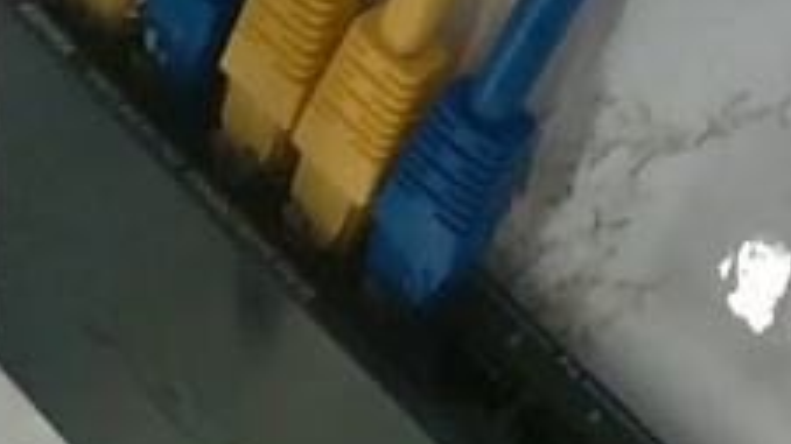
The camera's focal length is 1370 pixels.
What's the distance from my viewpoint to the yellow plug @ (379, 89)? Measure in inches. Round it. Use a full sentence.
By my estimate, the yellow plug @ (379, 89) is 6 in from the camera.
Does the yellow plug @ (379, 89) measure less than 1.2 in from side to side? (yes/no)
yes
